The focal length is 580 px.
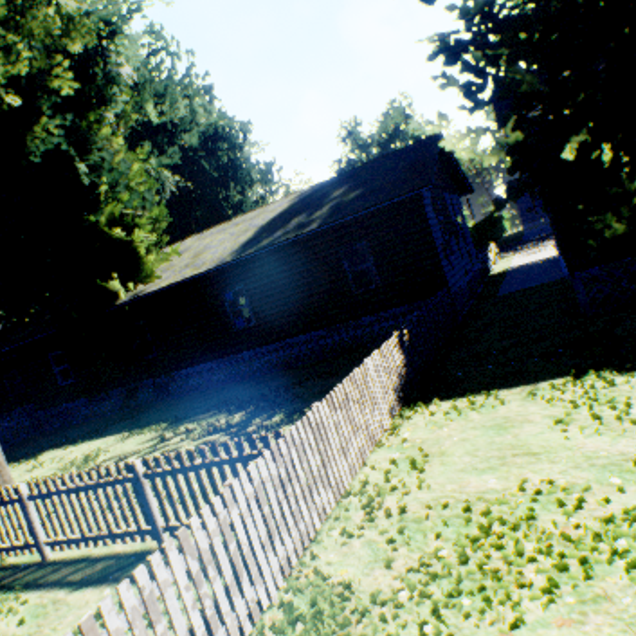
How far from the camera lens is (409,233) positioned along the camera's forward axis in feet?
64.0

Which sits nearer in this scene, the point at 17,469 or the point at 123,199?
the point at 17,469

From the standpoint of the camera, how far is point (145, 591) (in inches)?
161

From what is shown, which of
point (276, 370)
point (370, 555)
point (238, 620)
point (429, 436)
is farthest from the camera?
point (276, 370)

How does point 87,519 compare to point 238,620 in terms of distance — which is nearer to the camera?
point 238,620

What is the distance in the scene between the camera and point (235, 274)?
21857mm

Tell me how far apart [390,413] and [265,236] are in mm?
11964

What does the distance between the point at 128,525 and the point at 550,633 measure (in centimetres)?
596

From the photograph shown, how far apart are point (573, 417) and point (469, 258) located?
1833cm

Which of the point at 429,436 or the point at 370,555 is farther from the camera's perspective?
the point at 429,436

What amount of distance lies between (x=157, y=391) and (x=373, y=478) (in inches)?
699

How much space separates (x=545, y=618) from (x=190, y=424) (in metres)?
13.6

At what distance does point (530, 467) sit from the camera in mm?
7122

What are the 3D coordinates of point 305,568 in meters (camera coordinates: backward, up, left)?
(-6.17, -2.73, 0.16)

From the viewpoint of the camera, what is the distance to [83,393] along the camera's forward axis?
77.8 ft

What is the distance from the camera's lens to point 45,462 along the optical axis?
59.2ft

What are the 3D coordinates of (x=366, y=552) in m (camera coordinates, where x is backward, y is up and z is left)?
(-6.16, -2.51, -0.49)

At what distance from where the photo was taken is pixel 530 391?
32.5ft

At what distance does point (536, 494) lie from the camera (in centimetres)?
638

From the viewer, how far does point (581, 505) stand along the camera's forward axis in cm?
585

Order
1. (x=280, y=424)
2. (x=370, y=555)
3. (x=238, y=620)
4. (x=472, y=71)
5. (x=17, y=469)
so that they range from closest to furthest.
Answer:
(x=472, y=71), (x=238, y=620), (x=370, y=555), (x=280, y=424), (x=17, y=469)

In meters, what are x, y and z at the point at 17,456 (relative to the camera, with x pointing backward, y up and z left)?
(-21.45, -5.53, 12.01)

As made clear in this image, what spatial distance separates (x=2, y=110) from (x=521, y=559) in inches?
689
